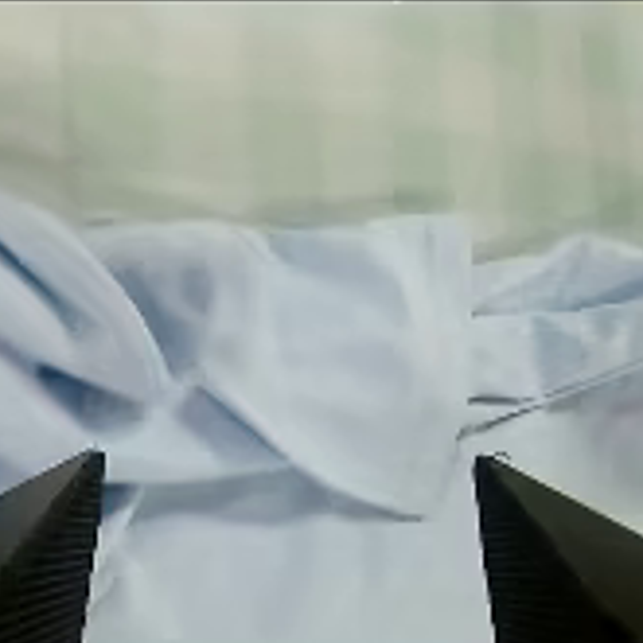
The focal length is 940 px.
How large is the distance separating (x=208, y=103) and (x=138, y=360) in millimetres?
107

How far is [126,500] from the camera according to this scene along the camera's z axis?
32.4 cm

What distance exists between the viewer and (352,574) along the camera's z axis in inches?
15.05

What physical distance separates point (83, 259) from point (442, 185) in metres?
0.188

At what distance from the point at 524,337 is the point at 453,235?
0.067 meters

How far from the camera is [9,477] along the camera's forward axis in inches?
11.74

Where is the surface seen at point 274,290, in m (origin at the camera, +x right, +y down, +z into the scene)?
(-0.019, -0.012, 0.374)

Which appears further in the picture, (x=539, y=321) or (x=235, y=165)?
(x=539, y=321)

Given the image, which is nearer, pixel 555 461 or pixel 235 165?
pixel 235 165

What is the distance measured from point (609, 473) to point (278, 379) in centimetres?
21.9

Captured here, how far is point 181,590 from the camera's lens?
0.333m

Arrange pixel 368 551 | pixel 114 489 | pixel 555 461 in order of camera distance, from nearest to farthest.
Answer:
pixel 114 489 → pixel 368 551 → pixel 555 461

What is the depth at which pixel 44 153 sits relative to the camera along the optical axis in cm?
32.0

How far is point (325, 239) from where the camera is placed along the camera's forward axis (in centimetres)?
39.3

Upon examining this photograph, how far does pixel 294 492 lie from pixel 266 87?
0.164m

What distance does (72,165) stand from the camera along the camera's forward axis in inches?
12.83

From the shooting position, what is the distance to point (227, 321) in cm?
35.9

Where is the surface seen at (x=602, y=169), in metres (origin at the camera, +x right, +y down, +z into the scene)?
(0.155, -0.084, 0.524)

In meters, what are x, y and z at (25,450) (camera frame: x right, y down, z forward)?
(-0.097, 0.042, 0.304)

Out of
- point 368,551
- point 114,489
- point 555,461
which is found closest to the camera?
point 114,489

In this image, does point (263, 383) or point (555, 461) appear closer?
point (263, 383)

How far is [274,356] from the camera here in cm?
37.0

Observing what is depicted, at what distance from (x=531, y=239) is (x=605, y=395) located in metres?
0.096
